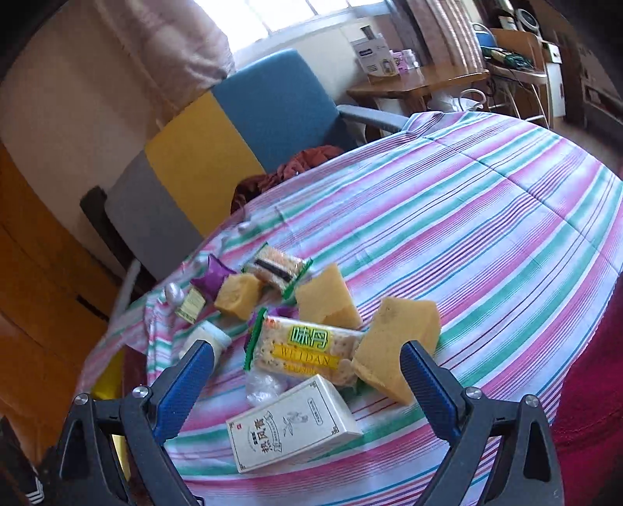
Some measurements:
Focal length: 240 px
Query: I'd like the distance from the camera to point (225, 190). Tell me briefly.
Result: Close to 877 mm.
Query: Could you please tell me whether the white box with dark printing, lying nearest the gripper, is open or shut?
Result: The white box is shut.
Query: I'd like the distance from the camera to the white box at pixel (292, 422). Tell me briefly.
Result: 150 mm.
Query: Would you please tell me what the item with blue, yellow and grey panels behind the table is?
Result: It is a chair with armrests.
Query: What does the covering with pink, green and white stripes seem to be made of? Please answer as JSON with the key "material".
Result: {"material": "fabric"}
